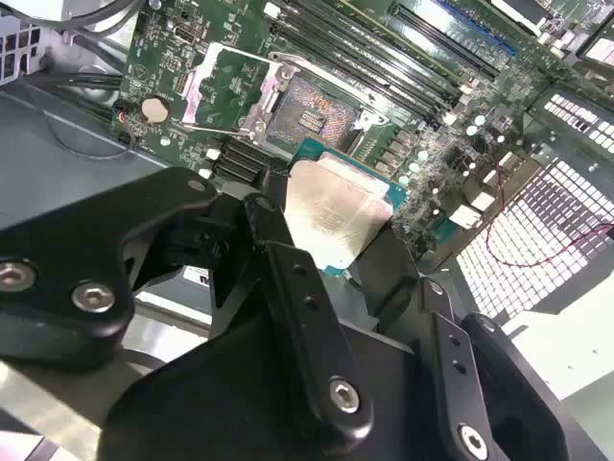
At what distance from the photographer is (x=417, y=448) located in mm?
68

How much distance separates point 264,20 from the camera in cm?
25.1

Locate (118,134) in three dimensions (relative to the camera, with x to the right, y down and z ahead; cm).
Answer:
(-15.3, -7.7, 31.1)

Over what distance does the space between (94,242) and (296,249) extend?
0.044 meters

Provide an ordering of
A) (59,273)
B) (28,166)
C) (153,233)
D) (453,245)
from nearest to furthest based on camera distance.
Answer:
(59,273) < (153,233) < (28,166) < (453,245)

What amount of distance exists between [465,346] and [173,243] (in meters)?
0.077

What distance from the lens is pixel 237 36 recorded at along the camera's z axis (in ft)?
0.884

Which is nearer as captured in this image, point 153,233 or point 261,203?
point 153,233

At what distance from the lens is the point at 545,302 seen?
23.8 cm

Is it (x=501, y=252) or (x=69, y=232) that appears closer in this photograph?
(x=69, y=232)

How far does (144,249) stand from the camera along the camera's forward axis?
86 millimetres

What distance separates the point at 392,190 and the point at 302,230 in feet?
0.121

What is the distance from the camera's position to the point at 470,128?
0.296 m

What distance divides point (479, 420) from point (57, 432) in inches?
2.81

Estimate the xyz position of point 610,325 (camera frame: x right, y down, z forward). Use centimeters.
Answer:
(37.3, 11.8, 45.9)

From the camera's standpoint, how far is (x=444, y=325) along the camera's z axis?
96 mm

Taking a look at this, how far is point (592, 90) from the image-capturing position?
8.83 inches

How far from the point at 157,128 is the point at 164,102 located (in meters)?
0.025

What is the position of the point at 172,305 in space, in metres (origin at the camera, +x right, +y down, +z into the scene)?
(-0.076, 0.044, 0.217)

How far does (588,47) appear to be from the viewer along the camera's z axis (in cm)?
25.9

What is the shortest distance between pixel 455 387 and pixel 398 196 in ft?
0.268

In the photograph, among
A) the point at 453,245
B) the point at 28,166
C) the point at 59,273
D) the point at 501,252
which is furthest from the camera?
the point at 453,245
